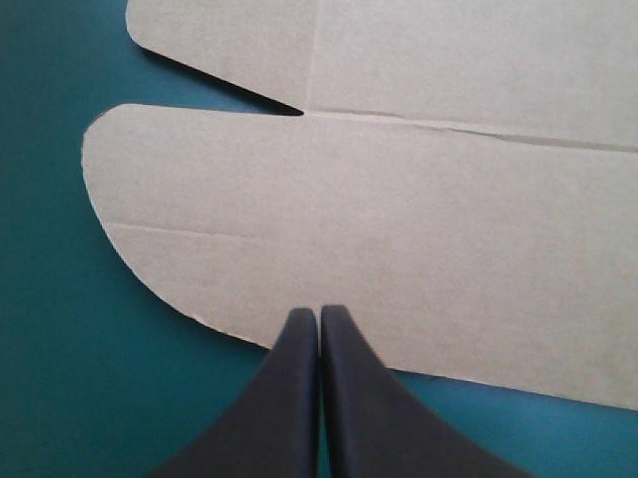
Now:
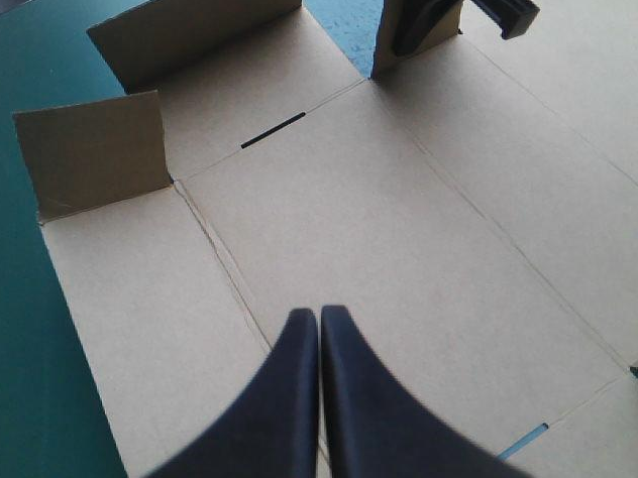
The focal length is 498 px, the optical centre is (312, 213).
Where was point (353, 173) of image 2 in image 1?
out of view
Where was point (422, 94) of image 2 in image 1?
out of view
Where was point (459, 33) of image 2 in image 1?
out of view
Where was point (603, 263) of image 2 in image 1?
out of view
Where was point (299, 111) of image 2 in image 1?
out of view
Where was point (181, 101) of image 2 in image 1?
out of view
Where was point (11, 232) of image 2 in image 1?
out of view
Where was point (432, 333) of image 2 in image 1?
[458, 118]
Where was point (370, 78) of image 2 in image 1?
out of view
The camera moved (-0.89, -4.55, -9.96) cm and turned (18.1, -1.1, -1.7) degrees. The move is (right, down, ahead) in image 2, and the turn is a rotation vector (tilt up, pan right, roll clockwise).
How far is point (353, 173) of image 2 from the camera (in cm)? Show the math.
In image 1: out of view, so can't triangulate
Depth: about 37.7 cm
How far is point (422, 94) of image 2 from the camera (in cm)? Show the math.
In image 1: out of view, so can't triangulate
Depth: about 40.7 cm
